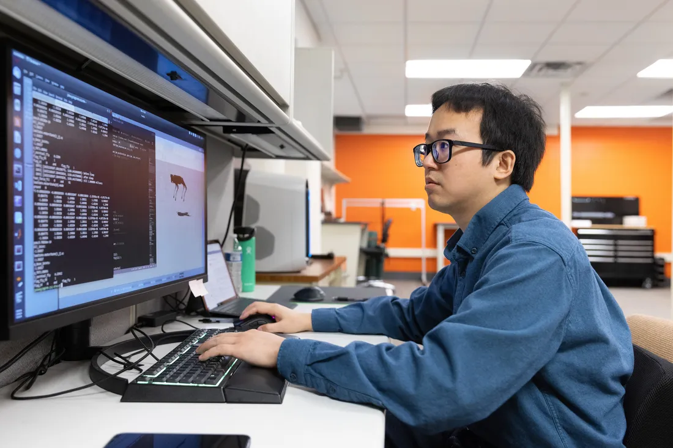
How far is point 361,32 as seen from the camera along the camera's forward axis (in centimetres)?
386

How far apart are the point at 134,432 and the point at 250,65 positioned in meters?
0.65

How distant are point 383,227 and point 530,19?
14.3 ft

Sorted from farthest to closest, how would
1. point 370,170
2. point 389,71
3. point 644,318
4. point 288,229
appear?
point 370,170 → point 389,71 → point 288,229 → point 644,318

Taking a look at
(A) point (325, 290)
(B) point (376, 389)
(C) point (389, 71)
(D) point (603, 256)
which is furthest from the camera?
(D) point (603, 256)

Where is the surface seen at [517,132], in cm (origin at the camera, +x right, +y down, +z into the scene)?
(40, -20, 96)

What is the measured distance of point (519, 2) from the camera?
3240 mm

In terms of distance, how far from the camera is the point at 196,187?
3.56 feet

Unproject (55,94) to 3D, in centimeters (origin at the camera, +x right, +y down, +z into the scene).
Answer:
(-38, -18, 60)

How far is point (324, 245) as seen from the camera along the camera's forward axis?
4777mm

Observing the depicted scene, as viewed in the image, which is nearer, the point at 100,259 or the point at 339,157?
the point at 100,259

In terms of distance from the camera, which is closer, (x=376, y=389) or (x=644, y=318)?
(x=376, y=389)

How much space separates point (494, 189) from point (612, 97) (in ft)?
19.3

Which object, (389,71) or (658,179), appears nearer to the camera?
(389,71)

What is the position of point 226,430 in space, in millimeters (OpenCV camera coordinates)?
(-137, 256, 544)

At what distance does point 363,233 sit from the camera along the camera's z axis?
5.88 meters

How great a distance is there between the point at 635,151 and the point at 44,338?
28.0ft

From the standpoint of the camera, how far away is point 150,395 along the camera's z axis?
2.08 feet

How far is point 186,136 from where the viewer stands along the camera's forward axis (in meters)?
1.02

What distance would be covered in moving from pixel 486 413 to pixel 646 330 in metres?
0.51

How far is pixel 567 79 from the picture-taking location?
16.4ft

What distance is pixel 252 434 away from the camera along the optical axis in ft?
1.77

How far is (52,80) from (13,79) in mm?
67
